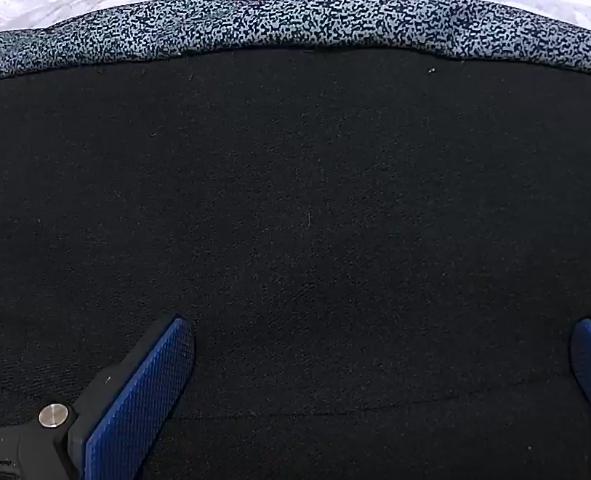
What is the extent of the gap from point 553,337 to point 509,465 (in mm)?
34

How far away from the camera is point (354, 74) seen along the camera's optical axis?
14.0 centimetres

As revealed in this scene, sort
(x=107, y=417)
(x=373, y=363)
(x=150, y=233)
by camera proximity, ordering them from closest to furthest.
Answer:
(x=107, y=417) → (x=373, y=363) → (x=150, y=233)

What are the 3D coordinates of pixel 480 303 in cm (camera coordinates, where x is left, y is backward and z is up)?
(-4.3, -10.0, -1.6)

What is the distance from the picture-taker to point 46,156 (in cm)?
13.8

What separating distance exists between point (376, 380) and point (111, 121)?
0.12 metres

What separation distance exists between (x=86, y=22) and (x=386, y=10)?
5.02 inches

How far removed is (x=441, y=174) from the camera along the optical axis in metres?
0.12

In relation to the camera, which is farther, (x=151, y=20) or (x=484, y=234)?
(x=151, y=20)

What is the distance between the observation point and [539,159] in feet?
0.38

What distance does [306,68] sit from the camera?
144 millimetres

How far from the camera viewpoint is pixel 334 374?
0.10 metres

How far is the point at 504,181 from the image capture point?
11.5 cm

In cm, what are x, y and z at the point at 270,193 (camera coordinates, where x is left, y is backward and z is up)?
(0.7, -12.2, 1.3)

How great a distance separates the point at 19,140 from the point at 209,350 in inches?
4.40

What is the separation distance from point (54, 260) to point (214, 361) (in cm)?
5.9

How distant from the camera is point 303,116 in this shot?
0.13 metres

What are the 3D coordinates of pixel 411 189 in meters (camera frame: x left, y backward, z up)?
(-0.031, -0.117, 0.013)

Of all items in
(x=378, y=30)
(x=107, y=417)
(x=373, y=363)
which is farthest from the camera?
(x=378, y=30)

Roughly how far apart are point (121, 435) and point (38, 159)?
0.346 feet

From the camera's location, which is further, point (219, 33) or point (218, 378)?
point (219, 33)

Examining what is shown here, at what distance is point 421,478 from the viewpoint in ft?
0.26

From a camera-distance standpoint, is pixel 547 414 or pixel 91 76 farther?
pixel 91 76
